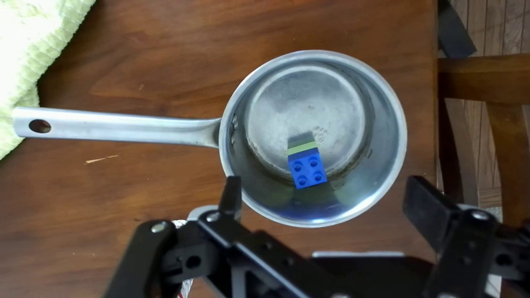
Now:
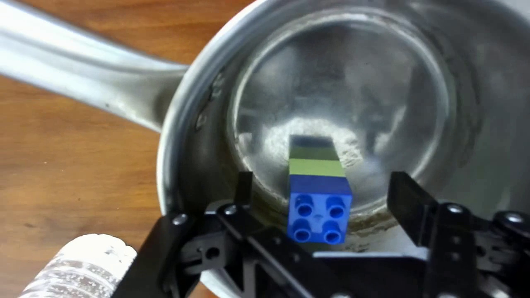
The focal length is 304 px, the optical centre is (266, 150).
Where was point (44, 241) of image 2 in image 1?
hidden
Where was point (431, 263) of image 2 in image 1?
on the gripper
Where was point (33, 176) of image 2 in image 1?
[140, 188]
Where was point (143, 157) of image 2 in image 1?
[201, 168]
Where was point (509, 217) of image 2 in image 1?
on the gripper
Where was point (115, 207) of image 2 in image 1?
[187, 201]
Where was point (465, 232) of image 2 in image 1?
on the gripper
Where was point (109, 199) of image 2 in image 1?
[183, 197]
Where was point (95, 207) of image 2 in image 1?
[175, 202]
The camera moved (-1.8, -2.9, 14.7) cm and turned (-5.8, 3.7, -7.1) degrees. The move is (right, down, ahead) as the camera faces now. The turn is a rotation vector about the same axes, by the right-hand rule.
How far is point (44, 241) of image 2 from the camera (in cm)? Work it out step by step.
In image 1: hidden, so can't triangulate
Depth by eye ≈ 23.2 cm
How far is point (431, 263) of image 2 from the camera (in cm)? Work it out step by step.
In image 1: it moves with the camera, so can't triangulate
Depth by eye ≈ 8.1 cm
